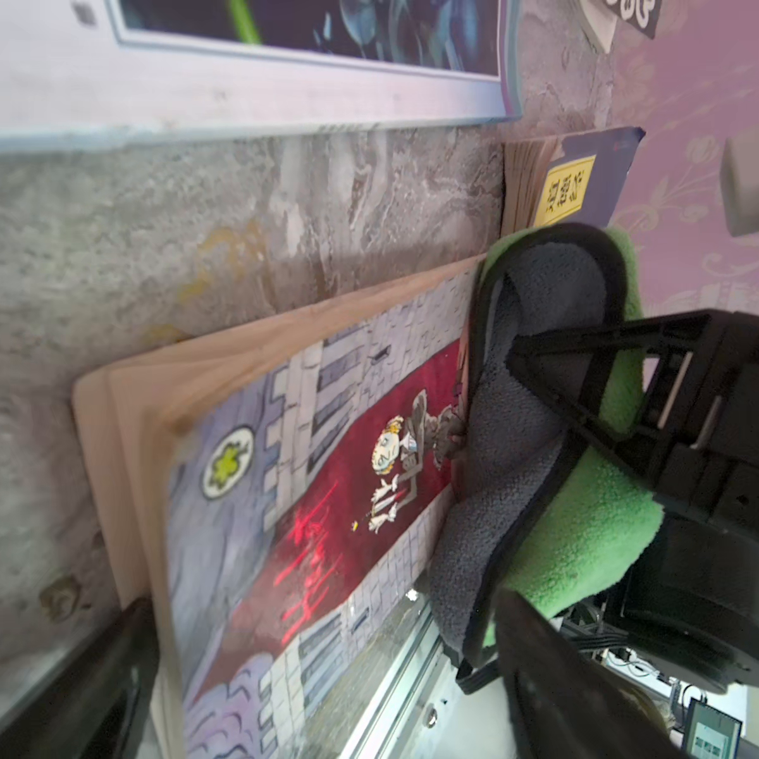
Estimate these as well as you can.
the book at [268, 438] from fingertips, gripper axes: Left by 1.4cm / up by 3.0cm / forward by 2.0cm.
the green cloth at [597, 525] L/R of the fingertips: Right.
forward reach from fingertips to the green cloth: 7.0cm.
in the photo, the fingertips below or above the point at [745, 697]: Above.
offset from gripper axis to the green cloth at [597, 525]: Right by 11.3cm / down by 4.7cm.
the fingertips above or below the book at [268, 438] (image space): Below.
